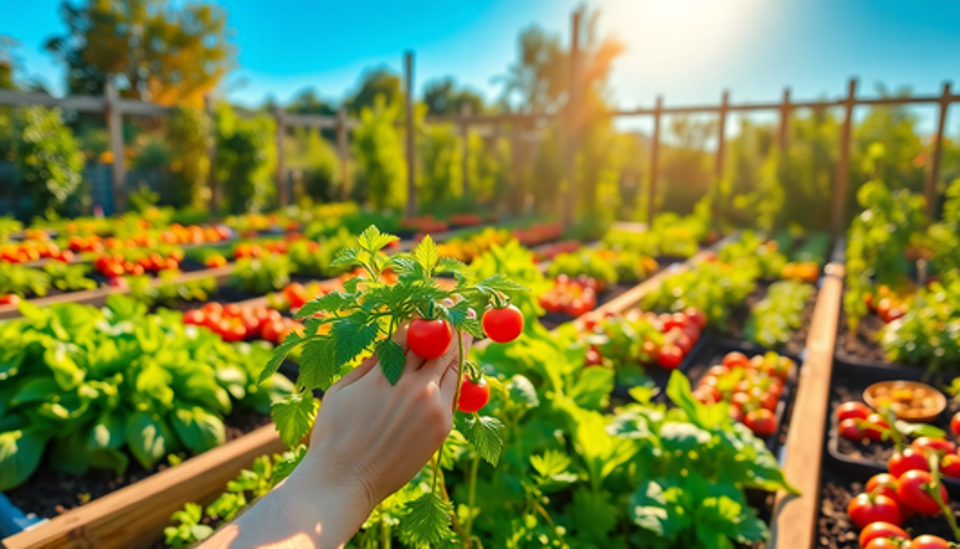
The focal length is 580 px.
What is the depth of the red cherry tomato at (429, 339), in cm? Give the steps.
Opposite edges: (406, 339), (452, 339)
True size ~ 6.7 cm
Apparent size = 452 - 406 = 46 px
Depth = focal length * true size / apparent size = 580 * 6.7 / 46 = 84.5 cm
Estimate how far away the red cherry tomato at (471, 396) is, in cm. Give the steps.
Opposite edges: (467, 374), (467, 413)
True size ~ 6.6 cm
Apparent size = 413 - 374 = 39 px
Depth = focal length * true size / apparent size = 580 * 6.6 / 39 = 98.2 cm
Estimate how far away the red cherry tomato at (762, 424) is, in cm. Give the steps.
Opposite edges: (742, 421), (778, 421)
True size ~ 15.4 cm
Apparent size = 778 - 742 = 36 px
Depth = focal length * true size / apparent size = 580 * 15.4 / 36 = 248.1 cm
